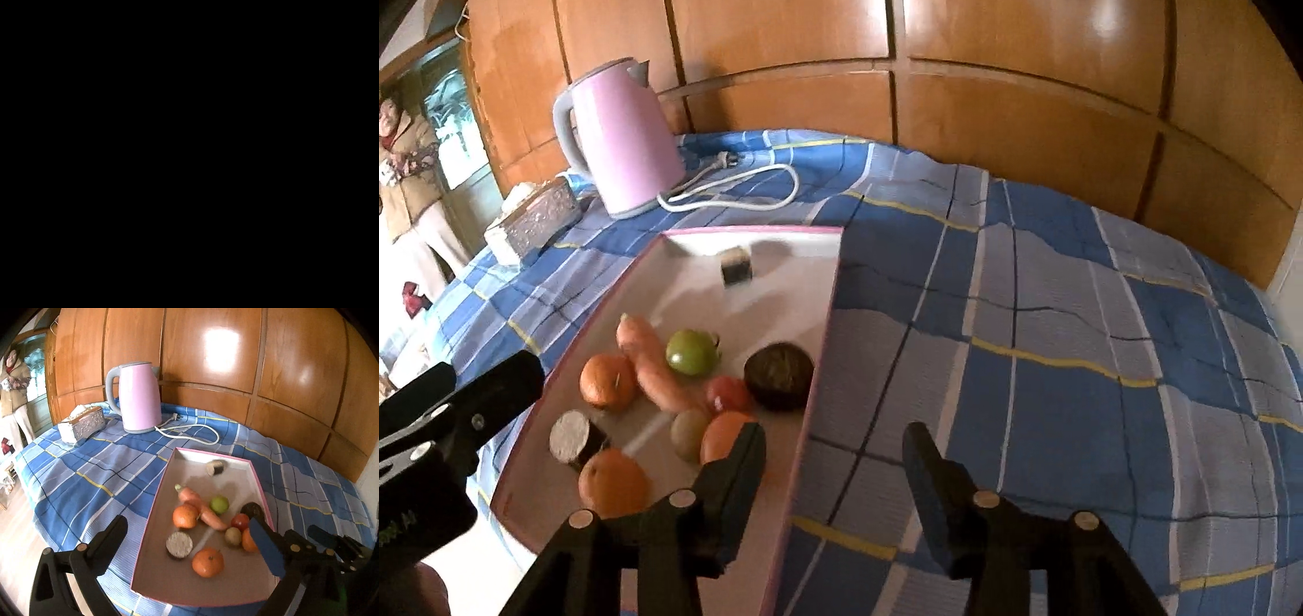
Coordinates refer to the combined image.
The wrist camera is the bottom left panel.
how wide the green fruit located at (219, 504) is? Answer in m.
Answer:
About 0.030 m
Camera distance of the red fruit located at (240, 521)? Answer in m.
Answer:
About 0.203 m
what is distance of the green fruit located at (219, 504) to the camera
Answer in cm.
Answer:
About 22.1 cm
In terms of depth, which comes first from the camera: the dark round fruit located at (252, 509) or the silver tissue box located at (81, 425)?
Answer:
The dark round fruit
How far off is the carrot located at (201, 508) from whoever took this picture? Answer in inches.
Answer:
About 8.4 in
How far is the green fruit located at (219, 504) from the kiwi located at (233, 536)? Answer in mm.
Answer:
About 56 mm
